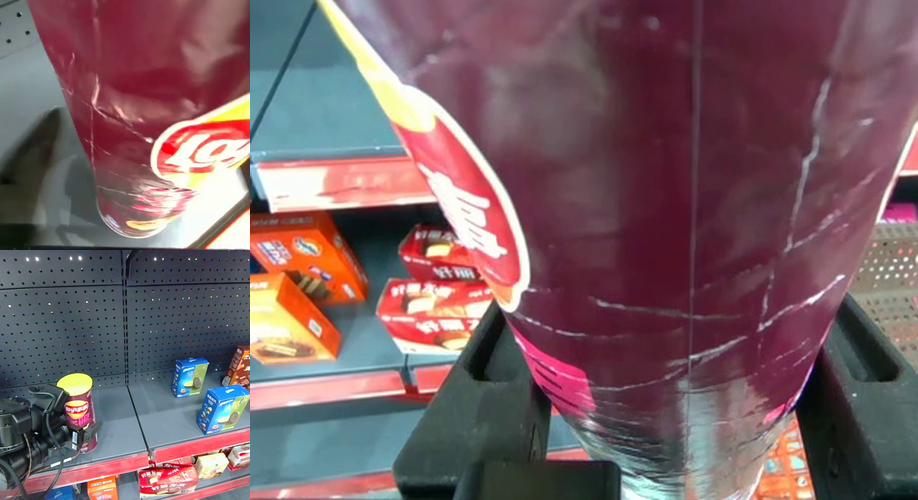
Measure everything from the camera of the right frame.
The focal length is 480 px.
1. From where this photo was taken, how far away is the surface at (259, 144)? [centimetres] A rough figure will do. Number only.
40
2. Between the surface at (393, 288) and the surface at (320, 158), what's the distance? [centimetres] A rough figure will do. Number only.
33
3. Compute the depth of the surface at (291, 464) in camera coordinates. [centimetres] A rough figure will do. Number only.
98
